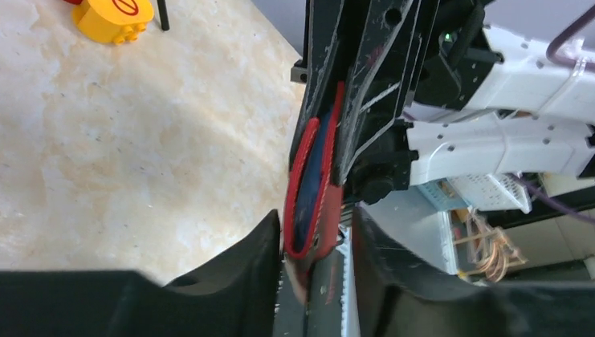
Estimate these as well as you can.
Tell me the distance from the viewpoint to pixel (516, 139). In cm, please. Estimated at 37.0 centimeters.
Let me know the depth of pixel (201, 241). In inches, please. Roughly 13.1 inches.
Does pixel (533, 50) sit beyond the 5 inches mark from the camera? yes
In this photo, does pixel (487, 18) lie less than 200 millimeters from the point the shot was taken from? no
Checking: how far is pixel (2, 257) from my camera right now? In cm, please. I'd say 22.2 centimeters.
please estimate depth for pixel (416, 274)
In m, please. Approximately 0.076 meters.
